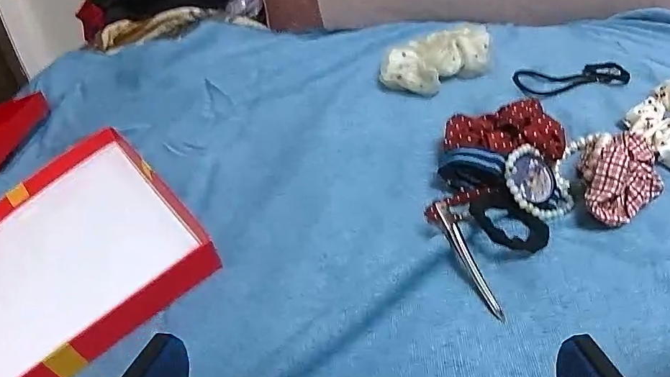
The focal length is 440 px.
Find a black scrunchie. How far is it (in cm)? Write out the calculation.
Position in the image: (494, 201)
Edges: (476, 198), (541, 249)
Size in pixels = √((541 − 476)² + (249 − 198)²) = 83 px
True size ≈ 5.5 cm
Depth = focal length × true size / size in pixels = 440 × 5.5 / 83 = 29.2 cm
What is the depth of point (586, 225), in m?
0.286
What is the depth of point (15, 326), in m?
0.260
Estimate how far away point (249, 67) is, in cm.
53.1
